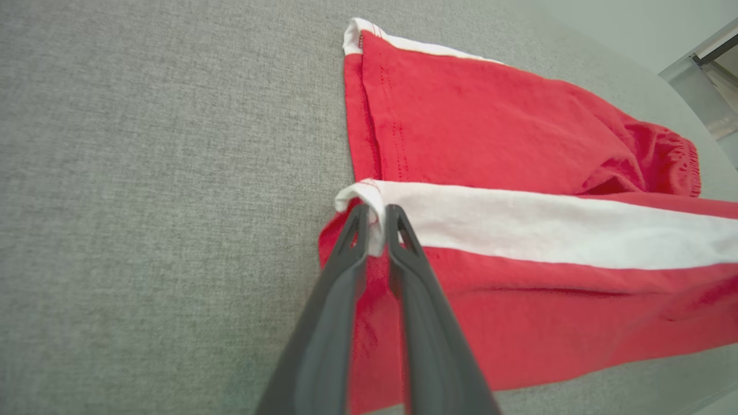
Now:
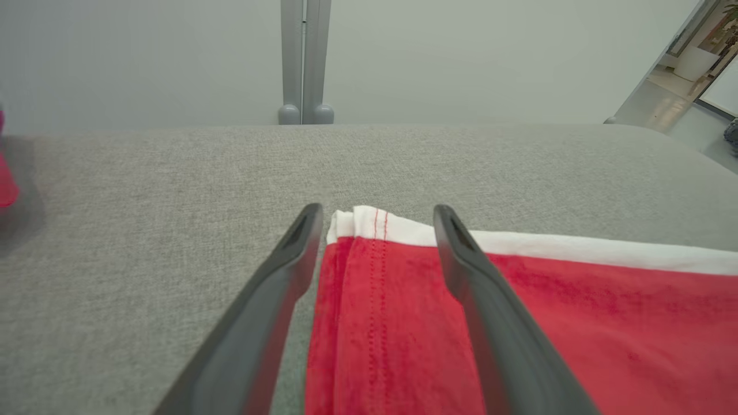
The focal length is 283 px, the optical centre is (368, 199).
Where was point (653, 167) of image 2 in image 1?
[632, 73]
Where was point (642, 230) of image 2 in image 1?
[584, 74]
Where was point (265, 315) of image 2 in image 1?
on the gripper
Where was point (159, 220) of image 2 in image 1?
out of view
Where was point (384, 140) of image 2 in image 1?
out of view
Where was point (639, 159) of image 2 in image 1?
[624, 66]
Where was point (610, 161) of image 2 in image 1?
[598, 51]
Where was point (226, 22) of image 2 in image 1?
out of view
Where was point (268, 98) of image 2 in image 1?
out of view
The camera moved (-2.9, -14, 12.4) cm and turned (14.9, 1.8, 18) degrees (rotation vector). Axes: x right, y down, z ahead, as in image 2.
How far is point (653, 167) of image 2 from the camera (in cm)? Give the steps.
Match in image 1: (632, 73)
Lens distortion: too large to triangulate
Estimated depth ≈ 31.4 cm
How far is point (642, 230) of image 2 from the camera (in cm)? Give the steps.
Match in image 1: (584, 74)
Lens distortion: too large to triangulate
Estimated depth ≈ 20.7 cm
